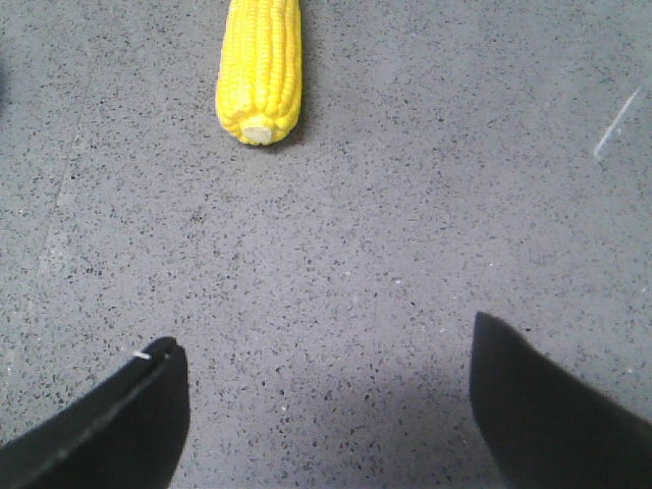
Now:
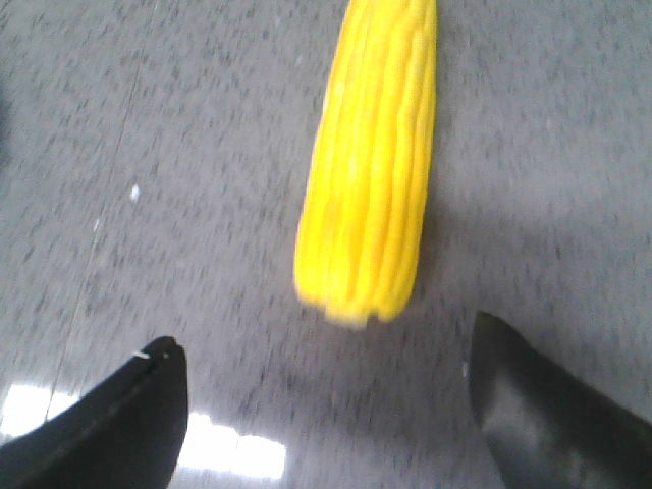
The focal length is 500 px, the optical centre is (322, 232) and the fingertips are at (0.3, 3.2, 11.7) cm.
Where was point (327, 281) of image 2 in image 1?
[235, 98]
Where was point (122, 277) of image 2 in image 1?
[97, 156]
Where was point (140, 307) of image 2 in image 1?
[112, 168]
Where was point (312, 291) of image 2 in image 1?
[228, 113]
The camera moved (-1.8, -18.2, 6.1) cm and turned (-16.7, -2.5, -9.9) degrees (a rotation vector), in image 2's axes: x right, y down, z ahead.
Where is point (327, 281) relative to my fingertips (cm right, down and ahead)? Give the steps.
In image 1: (235, 98)
Lens distortion: small
Corrected for the turn = (235, 98) rotated by (16.7, 2.5, 9.9) degrees = (288, -88)
Disparity in y = -88 - 281 = -369 px
Pixels from centre = -88 - 232 = -320 px
Depth = (focal length × move down - pixels from centre × move ahead) / disparity = (500 × (-18.2) - (-320) × 6.1) / (-369) = (-9100 - (-1952)) / (-369) = -7148 / (-369) = 19.4 cm
Right of the camera = (x - centre x) × depth / focal length = (327 - 322) × 19.4 / 500 = 0.2 cm
Down from the camera = (y - centre y) × depth / focal length = (281 - 232) × 19.4 / 500 = 1.9 cm
Offset = (right, down, depth) - fingertips = (0.2, 1.9, 19.4) - (0.3, 3.2, 11.7) = (-0.1, -1.3, 7.7) cm
Would closing now pinch that exact spot? no
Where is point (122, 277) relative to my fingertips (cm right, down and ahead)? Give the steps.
In image 1: (97, 156)
Lens distortion: small
Corrected for the turn = (97, 156) rotated by (16.7, 2.5, 9.9) degrees = (132, -42)
Disparity in y = -42 - 277 = -319 px
Pixels from centre = -42 - 232 = -274 px
Depth = (focal length × move down - pixels from centre × move ahead) / disparity = (500 × (-18.2) - (-274) × 6.1) / (-319) = (-9100 - (-1671.4)) / (-319) = -7428.6 / (-319) = 23.3 cm
Right of the camera = (x - centre x) × depth / focal length = (122 - 322) × 23.3 / 500 = -9.3 cm
Down from the camera = (y - centre y) × depth / focal length = (277 - 232) × 23.3 / 500 = 2.1 cm
Offset = (right, down, depth) - fingertips = (-9.3, 2.1, 23.3) - (0.3, 3.2, 11.7) = (-9.6, -1.1, 11.6) cm
Would closing now pinch that exact spot? no
